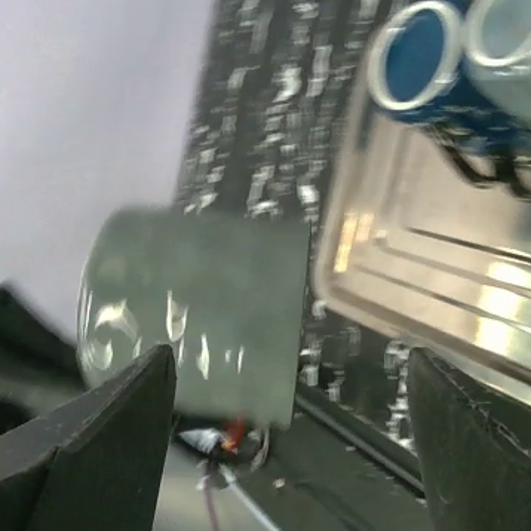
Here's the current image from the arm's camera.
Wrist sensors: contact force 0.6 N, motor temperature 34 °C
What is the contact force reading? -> 0.6 N
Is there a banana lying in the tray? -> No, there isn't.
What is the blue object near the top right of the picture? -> A blue cup or mug with a white rim
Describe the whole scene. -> A blurry close view shows a pale grey-green, cup-like object near two dark gripper fingers. To the right is a shiny tray-like metal surface with a blue cup and a paler one at its upper end. Between them is a dark surface with many bright, shiny specks, and a plain pale grey area fills the upper left.
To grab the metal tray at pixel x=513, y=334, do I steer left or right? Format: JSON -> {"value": "right"}
